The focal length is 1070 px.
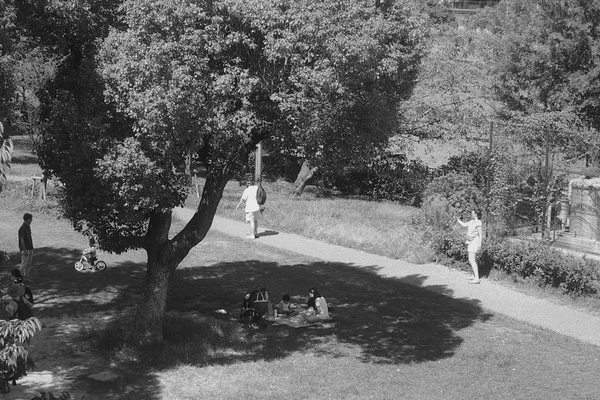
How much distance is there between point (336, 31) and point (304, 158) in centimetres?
265

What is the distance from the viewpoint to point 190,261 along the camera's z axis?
26.1 m

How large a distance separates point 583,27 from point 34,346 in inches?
791

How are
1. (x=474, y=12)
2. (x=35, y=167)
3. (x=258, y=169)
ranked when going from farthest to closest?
(x=474, y=12) > (x=35, y=167) > (x=258, y=169)

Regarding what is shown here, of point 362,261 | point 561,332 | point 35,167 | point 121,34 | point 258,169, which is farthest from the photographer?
point 35,167

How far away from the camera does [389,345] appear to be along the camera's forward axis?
783 inches

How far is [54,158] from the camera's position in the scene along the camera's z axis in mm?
18294

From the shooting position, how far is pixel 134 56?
16.3 m

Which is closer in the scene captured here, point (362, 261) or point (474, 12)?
point (362, 261)

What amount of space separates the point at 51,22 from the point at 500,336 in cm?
1011

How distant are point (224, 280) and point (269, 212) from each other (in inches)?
265

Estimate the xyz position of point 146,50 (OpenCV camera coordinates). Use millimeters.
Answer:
(-2295, -2233, 16049)

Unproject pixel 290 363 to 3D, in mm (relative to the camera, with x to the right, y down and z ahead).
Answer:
(-172, 2880, 18782)

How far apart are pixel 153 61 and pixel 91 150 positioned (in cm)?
226

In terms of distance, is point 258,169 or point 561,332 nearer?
point 561,332

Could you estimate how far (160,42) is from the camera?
16.0 m

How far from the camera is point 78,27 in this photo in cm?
1810

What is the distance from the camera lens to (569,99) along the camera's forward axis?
33.0 metres

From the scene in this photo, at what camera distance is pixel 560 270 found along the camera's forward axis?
23.6 metres

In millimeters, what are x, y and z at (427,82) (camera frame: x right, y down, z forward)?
(4749, -4376, 40444)

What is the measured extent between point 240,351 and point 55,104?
216 inches

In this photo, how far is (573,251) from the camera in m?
24.9

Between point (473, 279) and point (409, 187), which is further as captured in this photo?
point (409, 187)
